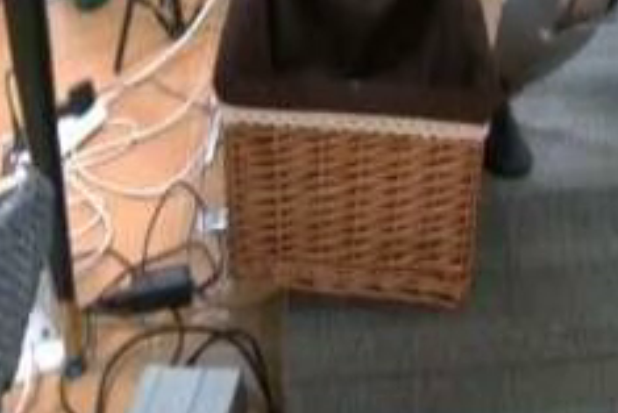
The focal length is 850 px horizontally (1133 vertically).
Lengthwise, the wicker basket at (x=348, y=206) comes in at around 0.288 m.
The wicker basket at (x=348, y=206) sits 0.988 m from the camera.
